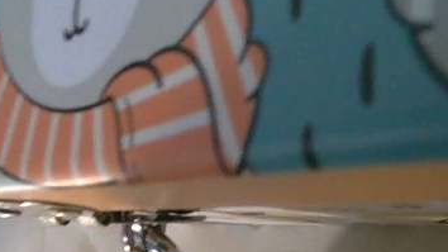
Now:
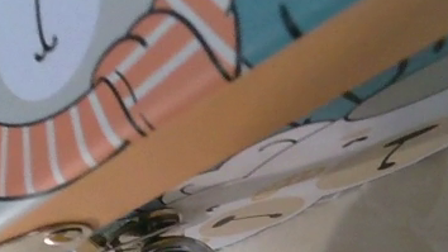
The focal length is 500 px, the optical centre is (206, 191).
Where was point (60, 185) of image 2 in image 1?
moved
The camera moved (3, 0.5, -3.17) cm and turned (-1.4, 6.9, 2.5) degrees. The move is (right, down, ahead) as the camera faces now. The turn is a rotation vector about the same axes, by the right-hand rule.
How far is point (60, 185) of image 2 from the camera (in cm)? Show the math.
In image 1: it moved, so can't triangulate
Depth ≈ 5.4 cm
